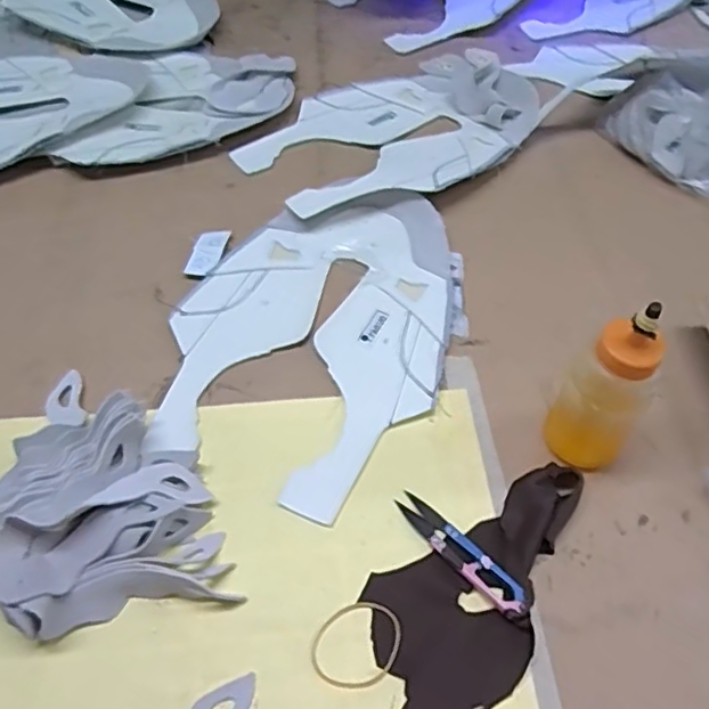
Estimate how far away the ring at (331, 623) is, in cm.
38.7
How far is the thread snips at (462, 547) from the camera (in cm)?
41.5
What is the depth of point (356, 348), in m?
0.507
